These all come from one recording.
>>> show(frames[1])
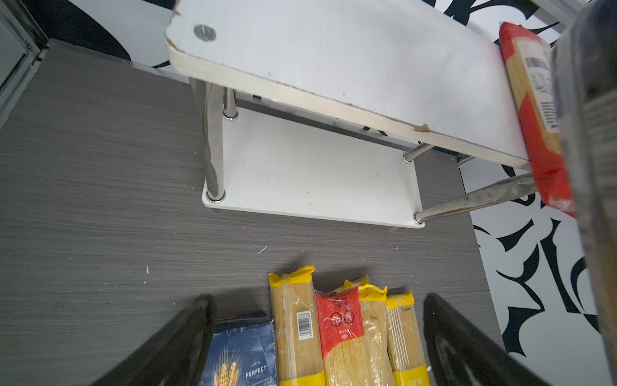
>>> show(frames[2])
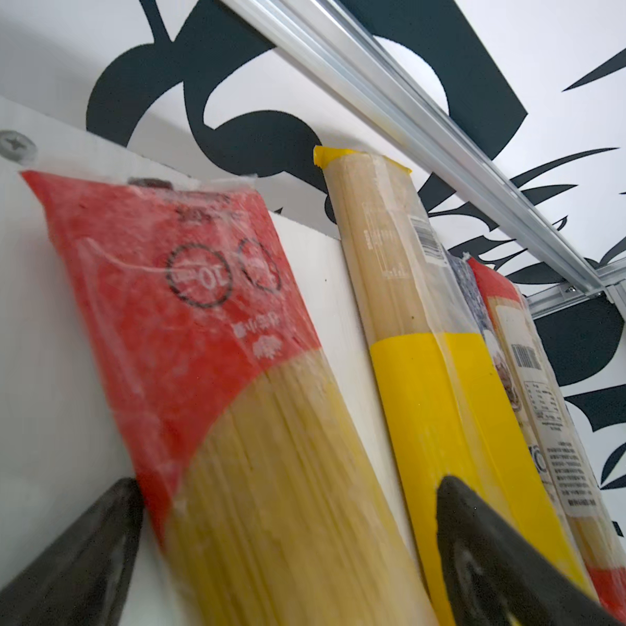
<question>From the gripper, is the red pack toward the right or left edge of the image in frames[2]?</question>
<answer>left</answer>
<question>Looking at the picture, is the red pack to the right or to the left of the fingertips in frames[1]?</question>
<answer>right</answer>
